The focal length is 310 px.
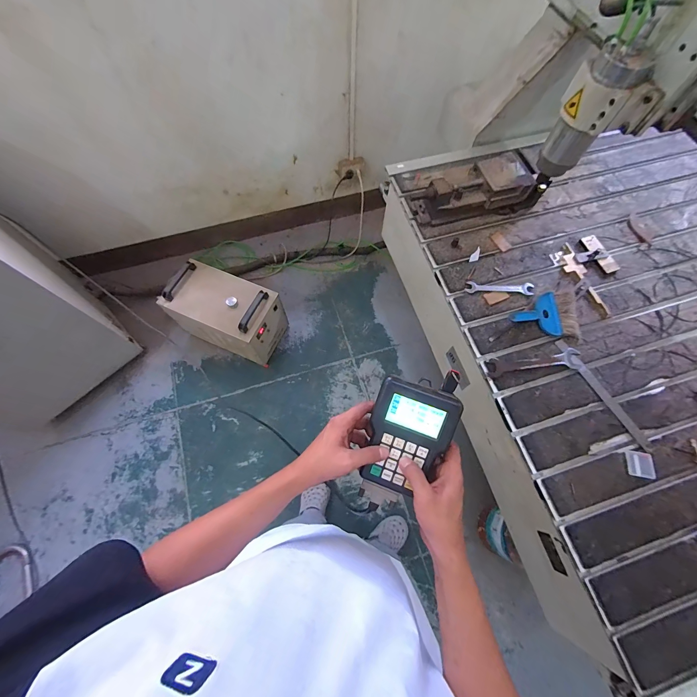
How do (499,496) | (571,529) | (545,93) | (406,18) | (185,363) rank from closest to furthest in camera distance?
(571,529) → (499,496) → (545,93) → (406,18) → (185,363)

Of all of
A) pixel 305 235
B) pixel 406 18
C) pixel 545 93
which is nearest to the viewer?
pixel 545 93

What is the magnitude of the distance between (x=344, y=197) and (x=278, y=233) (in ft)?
1.484

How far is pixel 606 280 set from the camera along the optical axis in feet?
3.043

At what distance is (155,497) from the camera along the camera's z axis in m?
1.358

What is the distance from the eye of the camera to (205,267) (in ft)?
4.644

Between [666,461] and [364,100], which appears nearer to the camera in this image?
[666,461]

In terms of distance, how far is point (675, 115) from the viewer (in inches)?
27.15

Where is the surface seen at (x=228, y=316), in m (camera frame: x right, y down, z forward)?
(-0.535, -0.140, 1.376)

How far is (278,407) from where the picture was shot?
1533mm

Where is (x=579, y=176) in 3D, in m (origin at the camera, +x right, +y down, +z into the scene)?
(0.799, -0.595, 1.091)

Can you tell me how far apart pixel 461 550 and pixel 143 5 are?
1.690 metres

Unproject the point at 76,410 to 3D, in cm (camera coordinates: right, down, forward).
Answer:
(-130.0, 29.8, 146.4)

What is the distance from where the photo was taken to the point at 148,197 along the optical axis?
1613 millimetres

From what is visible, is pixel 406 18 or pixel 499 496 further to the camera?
pixel 406 18

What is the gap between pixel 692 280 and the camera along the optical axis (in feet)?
3.082

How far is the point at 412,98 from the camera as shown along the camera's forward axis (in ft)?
4.683

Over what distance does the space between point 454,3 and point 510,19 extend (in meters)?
0.256

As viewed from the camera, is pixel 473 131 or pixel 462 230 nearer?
pixel 462 230

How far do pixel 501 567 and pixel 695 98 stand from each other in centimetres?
151.6

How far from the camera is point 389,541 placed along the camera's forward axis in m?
1.240

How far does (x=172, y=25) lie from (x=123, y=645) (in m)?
1.614

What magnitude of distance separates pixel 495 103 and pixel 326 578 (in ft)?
4.572
